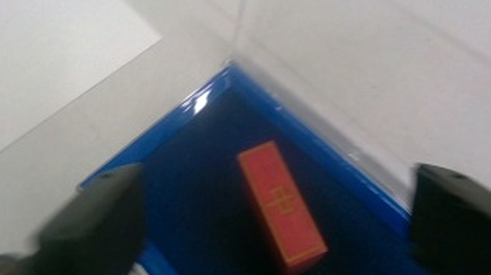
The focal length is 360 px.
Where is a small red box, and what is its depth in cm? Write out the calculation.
Pixel: (282, 209)
Opposite edges: (259, 217), (303, 199)
Size in pixels = √((303 − 259)² + (217 − 199)²) = 48 px
Actual size ≈ 1.2 cm
Depth = focal length × actual size ÷ size in pixels = 360 × 1.2 ÷ 48 = 9.0 cm
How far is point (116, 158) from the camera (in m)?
0.14
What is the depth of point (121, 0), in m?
0.20
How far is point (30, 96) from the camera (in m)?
0.18
